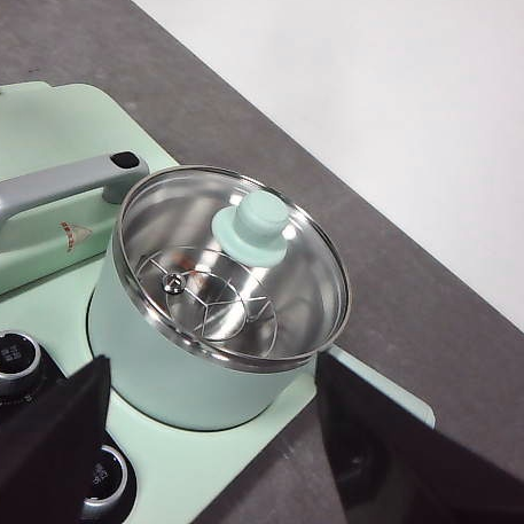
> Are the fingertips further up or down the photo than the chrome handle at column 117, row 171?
Down.
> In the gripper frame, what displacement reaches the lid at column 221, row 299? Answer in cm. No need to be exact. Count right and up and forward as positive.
1, -10, 23
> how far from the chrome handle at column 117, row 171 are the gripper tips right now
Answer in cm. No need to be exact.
26
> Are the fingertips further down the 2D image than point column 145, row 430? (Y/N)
N.
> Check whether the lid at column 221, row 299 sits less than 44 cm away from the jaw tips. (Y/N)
Y.
